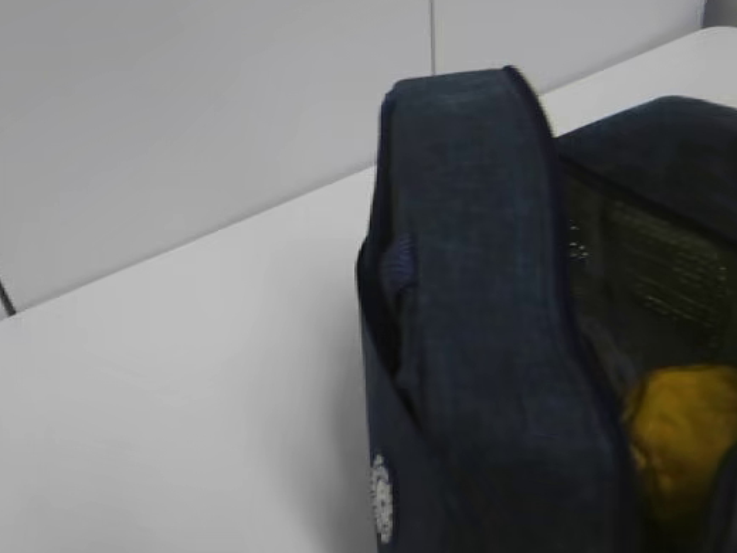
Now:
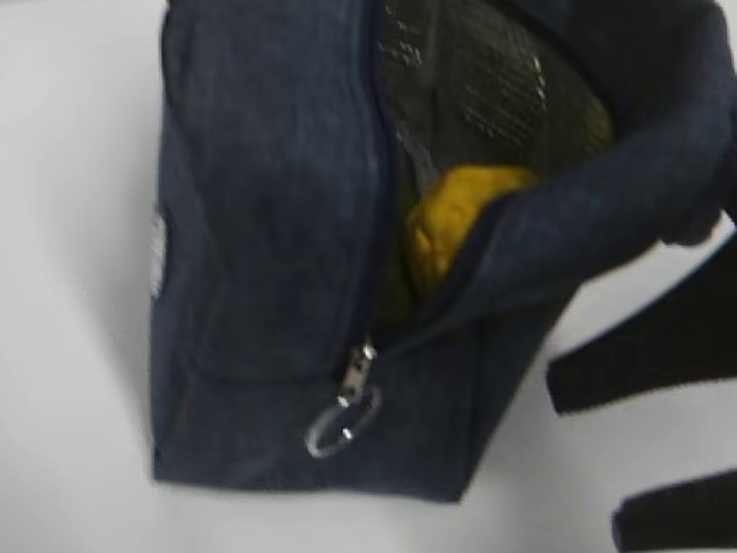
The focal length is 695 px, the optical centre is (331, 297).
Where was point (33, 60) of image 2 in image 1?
[256, 288]
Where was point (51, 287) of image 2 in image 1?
[294, 498]
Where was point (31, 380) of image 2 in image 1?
out of view
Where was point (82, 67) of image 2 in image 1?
[296, 288]
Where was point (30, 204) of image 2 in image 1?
[268, 420]
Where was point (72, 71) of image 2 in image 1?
[288, 293]
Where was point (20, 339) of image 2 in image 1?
[274, 551]
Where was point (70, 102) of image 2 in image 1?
[289, 322]
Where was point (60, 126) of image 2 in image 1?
[284, 345]
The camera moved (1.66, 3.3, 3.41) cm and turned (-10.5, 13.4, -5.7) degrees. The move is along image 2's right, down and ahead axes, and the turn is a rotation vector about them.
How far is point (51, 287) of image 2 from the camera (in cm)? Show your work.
Match in image 1: (294, 498)
Lens distortion: small
With the camera's turn undone = (294, 498) rotated by (10.5, -13.4, 5.7) degrees = (116, 358)
Disparity in y = 358 - 287 = 71 px
Pixels from centre = 358 - 297 = 61 px
Depth = (focal length * move down - pixels from centre * move ahead) / disparity = (695 * 3.3 - 61 * 3.41) / 71 = (2293.5 - 208.01) / 71 = 2085.49 / 71 = 29.4 cm
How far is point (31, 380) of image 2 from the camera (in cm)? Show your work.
Match in image 1: out of view, so can't triangulate
Depth by eye: about 27.4 cm
